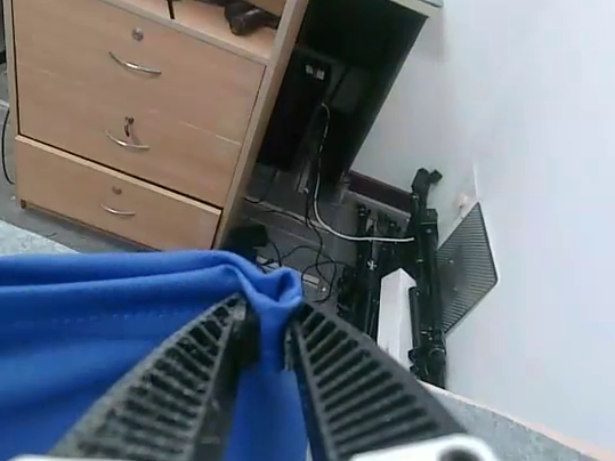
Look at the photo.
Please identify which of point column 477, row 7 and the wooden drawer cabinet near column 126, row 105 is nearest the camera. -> wooden drawer cabinet near column 126, row 105
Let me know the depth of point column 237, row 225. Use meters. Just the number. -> 1.48
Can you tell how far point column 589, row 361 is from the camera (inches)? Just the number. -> 30
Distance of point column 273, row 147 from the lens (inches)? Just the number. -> 64
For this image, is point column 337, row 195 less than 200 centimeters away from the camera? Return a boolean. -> True
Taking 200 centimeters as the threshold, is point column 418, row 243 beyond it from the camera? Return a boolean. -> False
